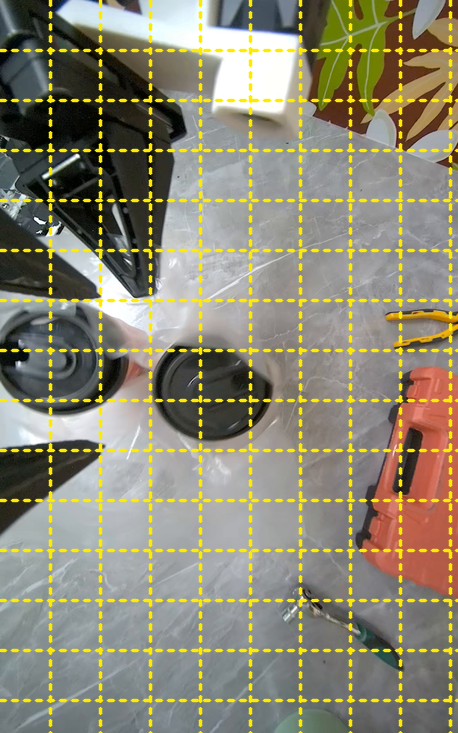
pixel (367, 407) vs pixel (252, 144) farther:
pixel (252, 144)
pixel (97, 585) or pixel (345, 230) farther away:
pixel (345, 230)
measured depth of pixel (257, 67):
9.1 cm
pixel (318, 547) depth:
34.9 cm
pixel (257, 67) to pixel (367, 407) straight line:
39.1 cm
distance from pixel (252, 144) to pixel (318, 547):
65.4 cm
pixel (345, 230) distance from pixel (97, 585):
62.2 cm
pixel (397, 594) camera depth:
34.7 cm
